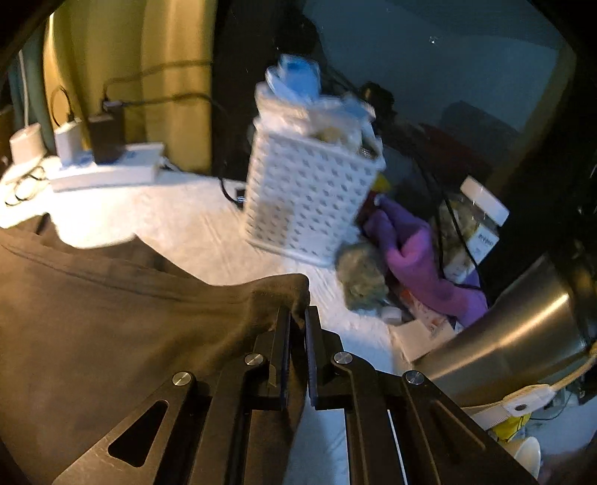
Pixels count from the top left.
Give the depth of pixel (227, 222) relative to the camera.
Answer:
That's 23 centimeters.
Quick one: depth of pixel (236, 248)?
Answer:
I'd estimate 21 centimeters.
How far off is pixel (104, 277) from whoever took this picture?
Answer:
Looks like 13 centimeters.
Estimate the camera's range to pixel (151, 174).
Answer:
It's about 23 centimeters away.
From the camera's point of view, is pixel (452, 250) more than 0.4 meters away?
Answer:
nope
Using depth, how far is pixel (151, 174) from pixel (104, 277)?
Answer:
About 16 centimeters.
